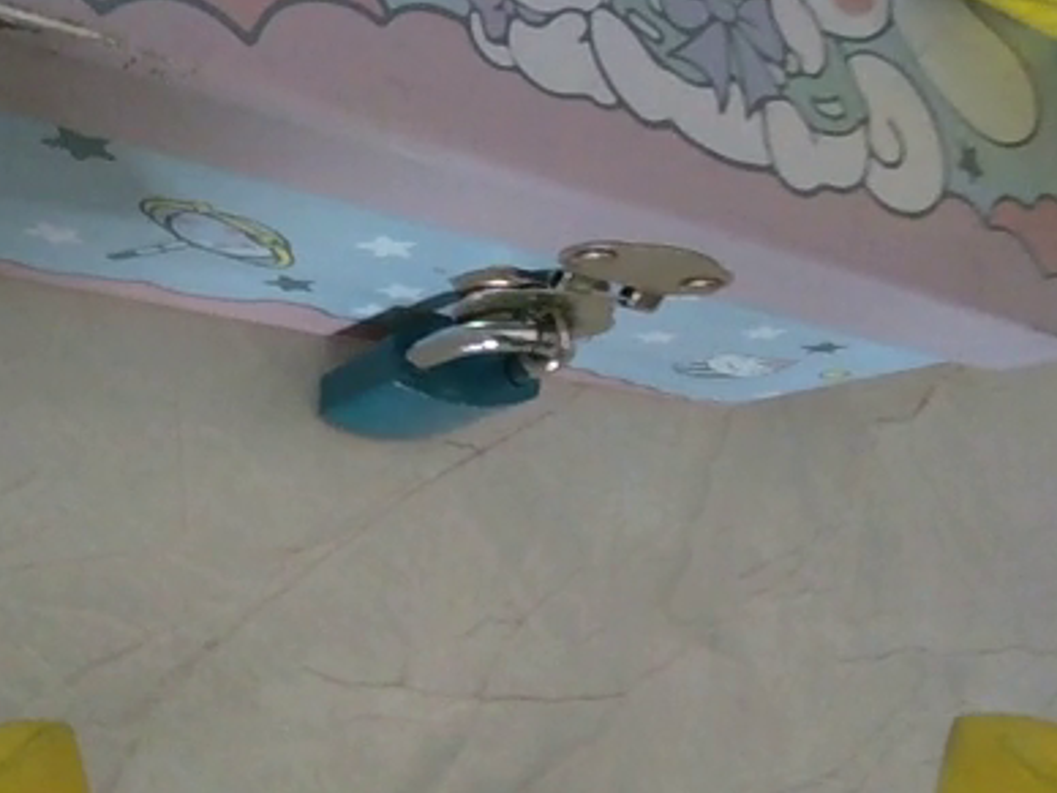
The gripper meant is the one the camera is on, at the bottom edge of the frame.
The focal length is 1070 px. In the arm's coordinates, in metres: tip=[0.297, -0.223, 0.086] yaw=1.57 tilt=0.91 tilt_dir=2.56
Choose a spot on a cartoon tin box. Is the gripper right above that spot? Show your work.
Cartoon tin box: pixel (513, 42)
Where the gripper would land: (224, 735)
Offset right in the picture ≈ -0.005 m, after correcting for the viewing angle (in raw pixels, the point is right of the landing spot)
Offset up in the picture ≈ 0.066 m
Picture right, in the arm's axes = (cos(yaw), sin(yaw)) = (cos(1.57), sin(1.57)) = (0.001, 1.000)
Picture up, in the arm's axes = (-sin(yaw), cos(yaw)) = (-1.000, 0.001)
Move = offset right × picture right + offset up × picture up = -0.005 × (0.001, 1.000) + 0.066 × (-1.000, 0.001) = (-0.066, -0.005) m
New position = tip + move = (0.297, -0.223) + (-0.066, -0.005) = (0.231, -0.228) m
Length of the move = √((-0.066)² + (-0.005)²) = 0.066 m
Lined up (within 0.02 m)? 0.066 ≥ 0.02, so no
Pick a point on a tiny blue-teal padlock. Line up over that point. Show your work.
Tiny blue-teal padlock: pixel (437, 374)
Where the gripper would land: (224, 735)
Offset right in the picture ≈ 0.014 m
Offset up in the picture ≈ 0.047 m
Picture right, in the arm's axes = (cos(yaw), sin(yaw)) = (cos(1.57), sin(1.57)) = (0.001, 1.000)
Picture up, in the arm's axes = (-sin(yaw), cos(yaw)) = (-1.000, 0.001)
Move = offset right × picture right + offset up × picture up = 0.014 × (0.001, 1.000) + 0.047 × (-1.000, 0.001) = (-0.047, 0.014) m
New position = tip + move = (0.297, -0.223) + (-0.047, 0.014) = (0.250, -0.209) m
Length of the move = √((-0.047)² + 0.014²) = 0.049 m
Lined up before the move (within 0.02 m)? 0.049 ≥ 0.02, so no
